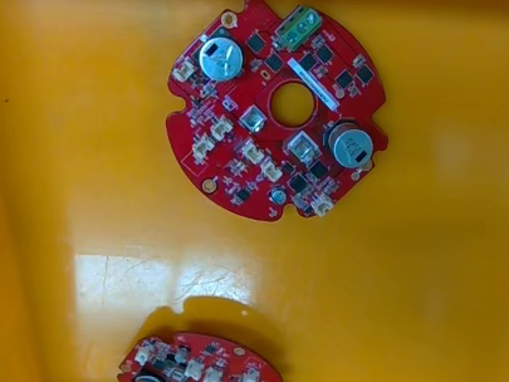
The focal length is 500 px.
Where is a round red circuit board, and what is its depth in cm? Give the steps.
Location: (233, 143)
Endpoints: (199, 35), (351, 187)
Span in pixels = √((351 − 199)² + (187 − 35)²) = 215 px
Real span ≈ 9.2 cm
Distance = focal length × real span ÷ span in pixels = 500 × 9.2 ÷ 215 = 21.4 cm
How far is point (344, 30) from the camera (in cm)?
20.2
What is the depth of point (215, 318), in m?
0.267
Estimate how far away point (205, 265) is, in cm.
25.2
